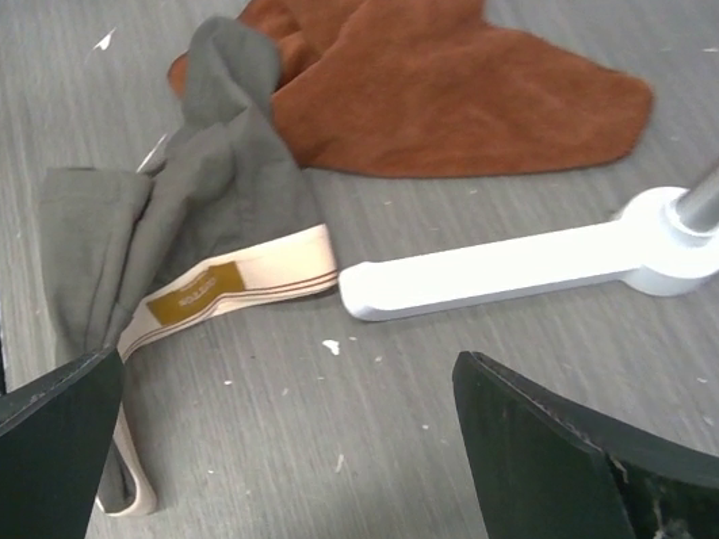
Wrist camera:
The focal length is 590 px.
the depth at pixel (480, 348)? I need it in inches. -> 13.4in
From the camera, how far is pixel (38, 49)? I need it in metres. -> 0.413m
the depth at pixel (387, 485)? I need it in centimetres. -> 31.2cm
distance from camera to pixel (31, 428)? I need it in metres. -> 0.093m
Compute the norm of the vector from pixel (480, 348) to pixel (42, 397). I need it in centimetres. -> 27.2cm
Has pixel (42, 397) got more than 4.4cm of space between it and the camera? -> yes
